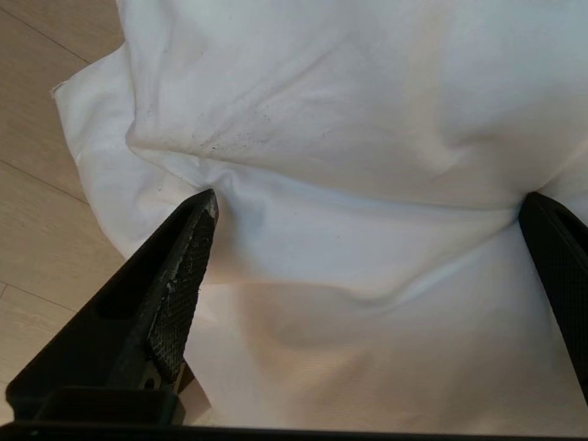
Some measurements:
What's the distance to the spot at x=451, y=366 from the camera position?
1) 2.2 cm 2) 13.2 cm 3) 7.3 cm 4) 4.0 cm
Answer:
2)
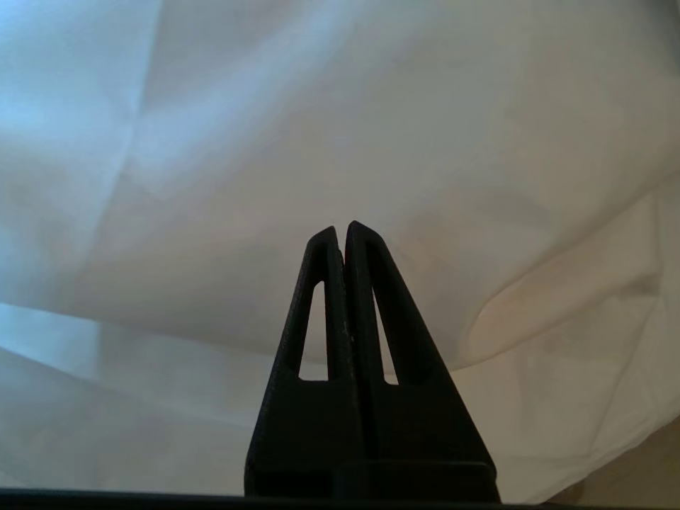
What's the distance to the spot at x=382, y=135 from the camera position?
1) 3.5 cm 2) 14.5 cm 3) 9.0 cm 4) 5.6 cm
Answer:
2)
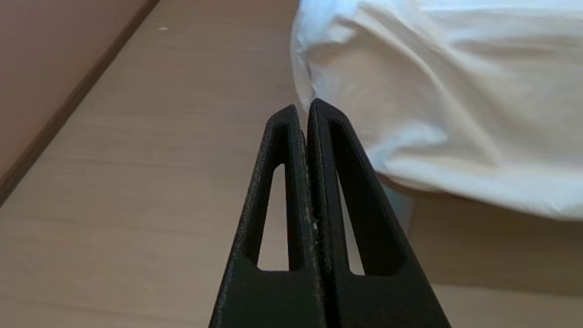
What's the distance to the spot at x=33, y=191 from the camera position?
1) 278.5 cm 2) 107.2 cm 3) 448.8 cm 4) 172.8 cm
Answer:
2)
